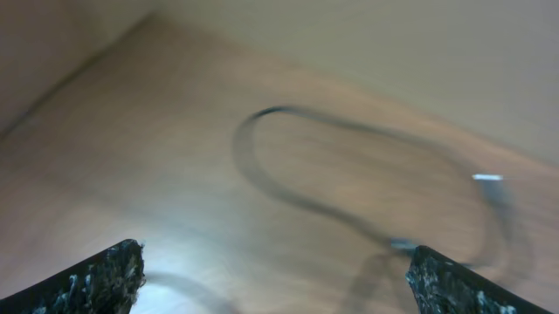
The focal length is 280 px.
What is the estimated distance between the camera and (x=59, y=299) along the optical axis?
0.199 ft

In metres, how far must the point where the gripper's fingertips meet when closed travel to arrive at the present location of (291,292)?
0.177

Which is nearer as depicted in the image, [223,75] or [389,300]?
[389,300]

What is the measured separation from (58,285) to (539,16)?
1.260 feet

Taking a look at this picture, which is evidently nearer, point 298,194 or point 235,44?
point 298,194

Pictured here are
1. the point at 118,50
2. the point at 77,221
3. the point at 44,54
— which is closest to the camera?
the point at 77,221

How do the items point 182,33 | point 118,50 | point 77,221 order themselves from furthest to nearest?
point 182,33 → point 118,50 → point 77,221

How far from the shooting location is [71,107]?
0.312m

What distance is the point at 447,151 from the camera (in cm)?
36.7

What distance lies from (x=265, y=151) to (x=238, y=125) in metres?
0.047

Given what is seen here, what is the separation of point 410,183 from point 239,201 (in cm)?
20.0

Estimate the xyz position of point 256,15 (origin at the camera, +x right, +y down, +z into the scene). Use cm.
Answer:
(-3.0, -17.8, 35.2)

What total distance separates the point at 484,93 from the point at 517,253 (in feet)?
0.604

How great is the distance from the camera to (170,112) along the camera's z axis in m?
0.330

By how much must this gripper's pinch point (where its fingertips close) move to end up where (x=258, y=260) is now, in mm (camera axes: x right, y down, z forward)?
(-19, 60, 164)

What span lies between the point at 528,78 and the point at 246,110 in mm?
316

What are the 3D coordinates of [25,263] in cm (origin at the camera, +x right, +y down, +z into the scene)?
(-20.6, 8.6, 22.7)

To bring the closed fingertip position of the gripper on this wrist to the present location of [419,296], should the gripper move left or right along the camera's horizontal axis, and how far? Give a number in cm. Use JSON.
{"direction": "right", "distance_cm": 4.6}

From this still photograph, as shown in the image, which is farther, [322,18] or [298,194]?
[322,18]

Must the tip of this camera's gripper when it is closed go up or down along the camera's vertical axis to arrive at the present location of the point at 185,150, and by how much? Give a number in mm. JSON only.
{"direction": "up", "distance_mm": 42}

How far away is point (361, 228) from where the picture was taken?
11.50 inches

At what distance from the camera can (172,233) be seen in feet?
0.850

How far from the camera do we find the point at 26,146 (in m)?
0.280

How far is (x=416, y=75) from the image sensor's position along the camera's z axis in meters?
0.346

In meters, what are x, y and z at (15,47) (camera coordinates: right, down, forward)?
(-0.261, -0.109, 0.277)

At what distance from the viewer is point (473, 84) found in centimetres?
33.1

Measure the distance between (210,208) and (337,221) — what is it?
0.130 m
